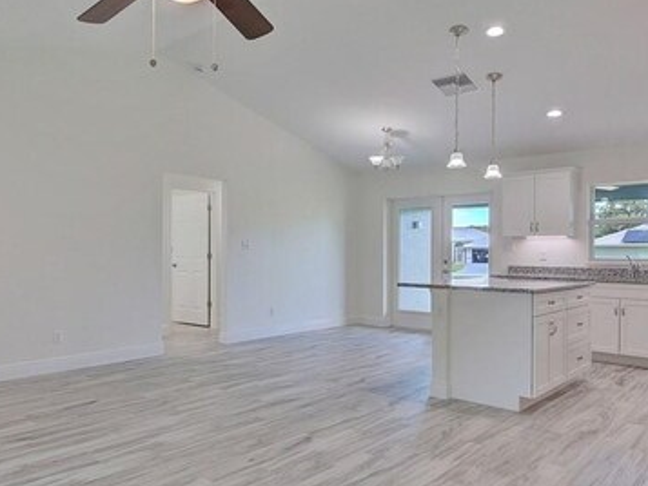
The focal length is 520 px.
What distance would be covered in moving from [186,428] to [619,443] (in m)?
2.78

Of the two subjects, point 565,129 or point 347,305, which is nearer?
point 565,129

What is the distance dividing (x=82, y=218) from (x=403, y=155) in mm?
4456

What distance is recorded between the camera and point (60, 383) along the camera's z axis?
4436 mm

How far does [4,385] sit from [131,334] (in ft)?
4.77

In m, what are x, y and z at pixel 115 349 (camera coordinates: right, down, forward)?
(-2.26, 1.14, 5.35)

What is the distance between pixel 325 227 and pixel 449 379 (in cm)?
421

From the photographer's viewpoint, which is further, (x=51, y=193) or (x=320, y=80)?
(x=320, y=80)

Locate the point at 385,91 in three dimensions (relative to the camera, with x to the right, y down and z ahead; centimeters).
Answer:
(62, -164, 586)

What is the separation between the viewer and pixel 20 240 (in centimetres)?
460

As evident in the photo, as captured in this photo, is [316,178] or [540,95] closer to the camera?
[540,95]

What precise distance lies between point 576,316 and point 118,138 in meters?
4.72

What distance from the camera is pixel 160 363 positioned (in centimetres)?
538

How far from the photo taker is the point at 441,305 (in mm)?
4574

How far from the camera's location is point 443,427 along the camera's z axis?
375 cm

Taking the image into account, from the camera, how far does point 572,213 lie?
21.9 feet

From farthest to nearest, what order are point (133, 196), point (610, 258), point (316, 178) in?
point (316, 178) > point (610, 258) > point (133, 196)

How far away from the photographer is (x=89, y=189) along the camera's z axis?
16.9 feet

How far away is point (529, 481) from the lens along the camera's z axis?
295cm

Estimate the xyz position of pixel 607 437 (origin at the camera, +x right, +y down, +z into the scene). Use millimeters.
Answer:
(1791, 1268, 3727)

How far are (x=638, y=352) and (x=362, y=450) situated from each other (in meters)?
4.14

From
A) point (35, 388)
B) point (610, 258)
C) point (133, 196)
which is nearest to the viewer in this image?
point (35, 388)

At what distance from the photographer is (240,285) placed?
6899 millimetres
